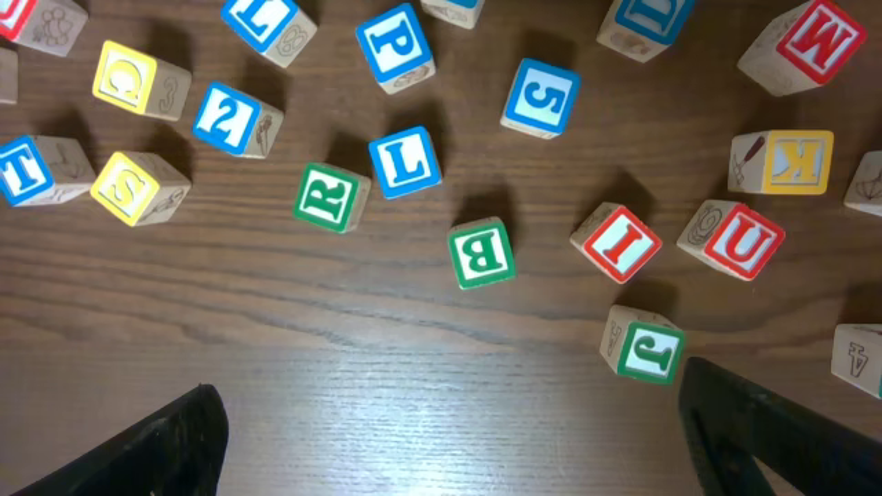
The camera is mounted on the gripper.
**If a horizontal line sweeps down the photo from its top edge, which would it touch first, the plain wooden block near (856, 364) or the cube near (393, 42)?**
the cube

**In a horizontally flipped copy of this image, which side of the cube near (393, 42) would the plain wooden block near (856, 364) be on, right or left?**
left

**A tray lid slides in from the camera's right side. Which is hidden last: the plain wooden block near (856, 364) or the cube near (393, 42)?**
the cube

